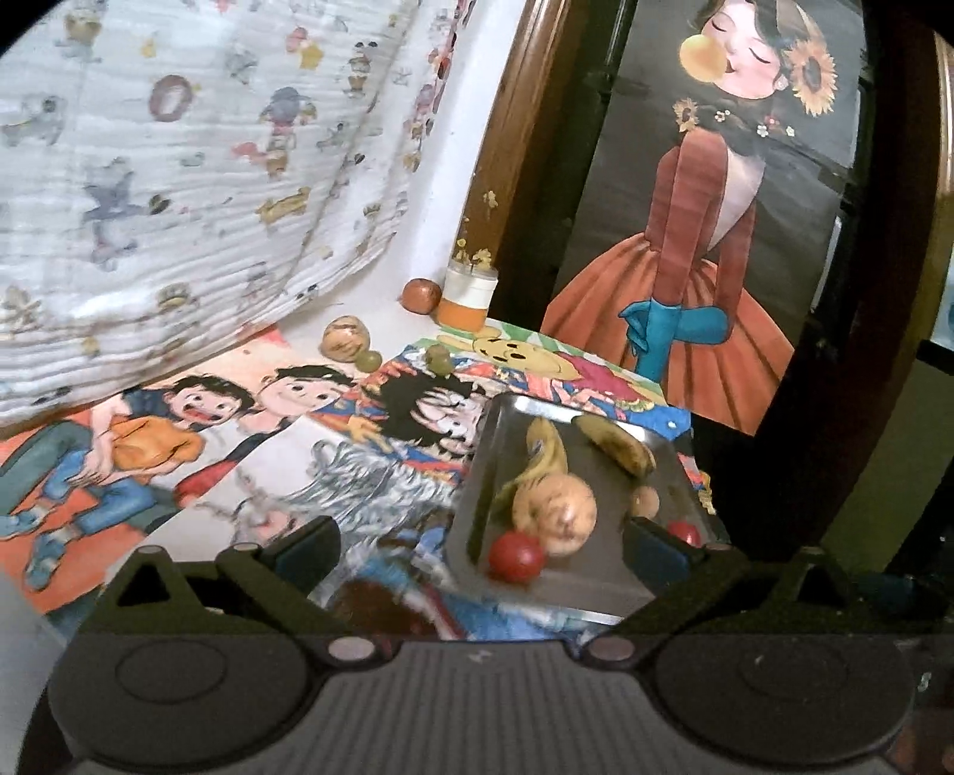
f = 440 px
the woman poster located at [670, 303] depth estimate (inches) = 36.1
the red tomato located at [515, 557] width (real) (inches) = 1.3
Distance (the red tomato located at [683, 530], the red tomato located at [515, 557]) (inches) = 5.5
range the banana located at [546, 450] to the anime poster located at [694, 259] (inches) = 30.2
